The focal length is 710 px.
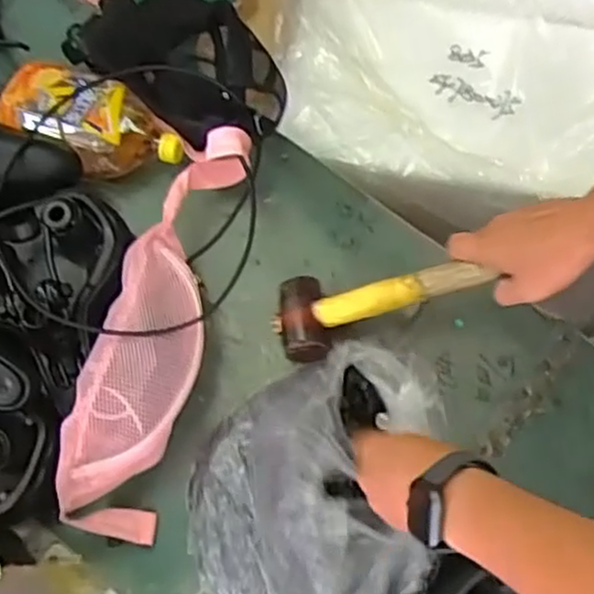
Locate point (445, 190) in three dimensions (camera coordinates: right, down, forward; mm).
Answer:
(211, -151, 1011)

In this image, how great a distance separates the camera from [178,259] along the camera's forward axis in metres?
0.733

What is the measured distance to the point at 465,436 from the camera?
0.704 metres

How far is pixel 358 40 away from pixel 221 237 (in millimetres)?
425

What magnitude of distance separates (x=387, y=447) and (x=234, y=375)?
242 millimetres

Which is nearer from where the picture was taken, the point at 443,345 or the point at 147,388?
the point at 147,388

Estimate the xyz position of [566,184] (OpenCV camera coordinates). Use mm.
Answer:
(369, -153, 967)

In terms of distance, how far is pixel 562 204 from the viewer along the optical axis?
1.983 feet

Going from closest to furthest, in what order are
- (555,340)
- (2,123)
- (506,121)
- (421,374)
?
(421,374) < (555,340) < (2,123) < (506,121)

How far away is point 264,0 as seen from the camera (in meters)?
1.494

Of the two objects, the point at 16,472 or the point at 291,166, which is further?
the point at 291,166

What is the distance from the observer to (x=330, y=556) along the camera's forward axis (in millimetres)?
582

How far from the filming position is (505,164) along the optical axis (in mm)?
974

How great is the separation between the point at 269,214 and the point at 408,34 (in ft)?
1.319

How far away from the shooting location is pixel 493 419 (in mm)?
708

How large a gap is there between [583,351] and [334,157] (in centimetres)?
47.1

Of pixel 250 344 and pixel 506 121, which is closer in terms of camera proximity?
pixel 250 344

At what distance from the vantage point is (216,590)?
653mm

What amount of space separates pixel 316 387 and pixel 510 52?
1.962 ft

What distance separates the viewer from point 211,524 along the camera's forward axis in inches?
26.17

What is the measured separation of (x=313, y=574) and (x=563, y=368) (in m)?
0.337

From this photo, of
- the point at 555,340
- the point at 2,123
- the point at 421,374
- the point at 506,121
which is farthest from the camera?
the point at 506,121

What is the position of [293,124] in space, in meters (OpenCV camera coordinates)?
(-0.004, -0.251, 1.057)
